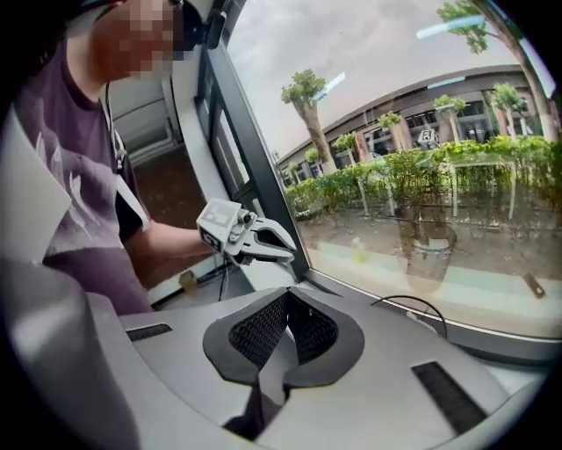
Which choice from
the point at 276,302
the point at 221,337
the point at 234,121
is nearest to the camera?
the point at 221,337

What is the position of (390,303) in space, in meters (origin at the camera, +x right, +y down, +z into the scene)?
(0.406, 0.307, 0.374)

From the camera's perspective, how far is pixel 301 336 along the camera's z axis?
0.077 m

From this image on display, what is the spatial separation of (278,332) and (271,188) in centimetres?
54.0

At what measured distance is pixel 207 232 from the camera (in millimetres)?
236

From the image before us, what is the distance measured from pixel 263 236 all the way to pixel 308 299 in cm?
21.7

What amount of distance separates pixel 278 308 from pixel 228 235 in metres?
0.188

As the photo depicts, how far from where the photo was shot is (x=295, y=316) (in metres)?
0.085

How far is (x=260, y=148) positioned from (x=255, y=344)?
0.609m

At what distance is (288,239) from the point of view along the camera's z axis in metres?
0.275

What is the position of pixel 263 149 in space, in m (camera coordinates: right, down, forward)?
(-0.083, -0.314, 0.530)

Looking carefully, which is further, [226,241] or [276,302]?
[226,241]

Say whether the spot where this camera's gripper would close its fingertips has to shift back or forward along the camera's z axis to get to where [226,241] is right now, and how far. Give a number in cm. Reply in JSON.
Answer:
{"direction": "forward", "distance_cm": 12.8}

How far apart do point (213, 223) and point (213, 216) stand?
0.050 ft

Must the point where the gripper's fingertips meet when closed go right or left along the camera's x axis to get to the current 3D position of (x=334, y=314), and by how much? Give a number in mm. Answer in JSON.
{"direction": "right", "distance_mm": 35}

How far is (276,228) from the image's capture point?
0.280m

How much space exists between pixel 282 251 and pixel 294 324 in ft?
0.557

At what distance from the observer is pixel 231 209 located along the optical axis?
0.251 metres

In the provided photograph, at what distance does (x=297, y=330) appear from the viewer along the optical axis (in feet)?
0.269

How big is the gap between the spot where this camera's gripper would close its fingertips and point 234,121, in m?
0.625

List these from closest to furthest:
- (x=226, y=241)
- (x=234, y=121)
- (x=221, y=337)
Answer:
(x=221, y=337) → (x=226, y=241) → (x=234, y=121)

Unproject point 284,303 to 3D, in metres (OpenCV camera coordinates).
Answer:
(0.001, 0.061, 0.090)

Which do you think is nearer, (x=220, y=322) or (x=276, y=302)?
(x=220, y=322)

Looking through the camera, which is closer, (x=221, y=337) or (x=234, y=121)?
(x=221, y=337)

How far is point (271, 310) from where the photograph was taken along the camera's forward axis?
0.078 metres

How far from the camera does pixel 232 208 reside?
0.252 m

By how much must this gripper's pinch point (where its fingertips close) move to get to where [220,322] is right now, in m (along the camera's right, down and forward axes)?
(-0.025, -0.002, -0.051)
